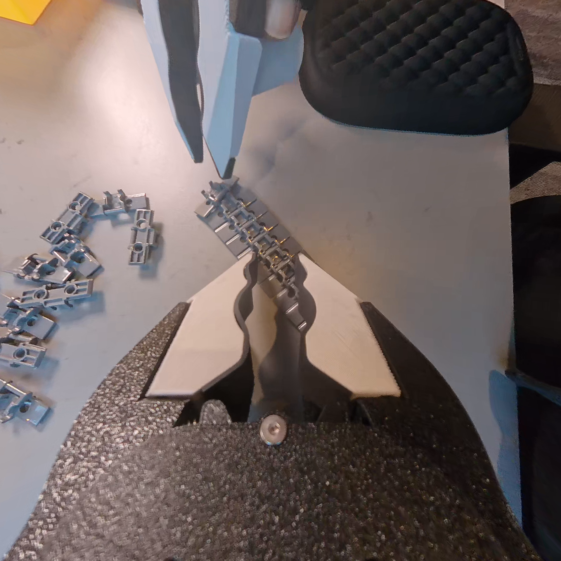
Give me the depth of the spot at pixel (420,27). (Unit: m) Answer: around 0.18 meters
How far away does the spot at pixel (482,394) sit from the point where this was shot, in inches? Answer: around 6 inches
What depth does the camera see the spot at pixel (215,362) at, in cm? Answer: around 7 centimeters
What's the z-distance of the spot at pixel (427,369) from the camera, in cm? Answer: around 7 centimeters
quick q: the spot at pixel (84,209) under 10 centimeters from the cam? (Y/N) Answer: N
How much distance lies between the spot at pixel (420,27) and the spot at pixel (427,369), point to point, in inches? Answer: around 10 inches
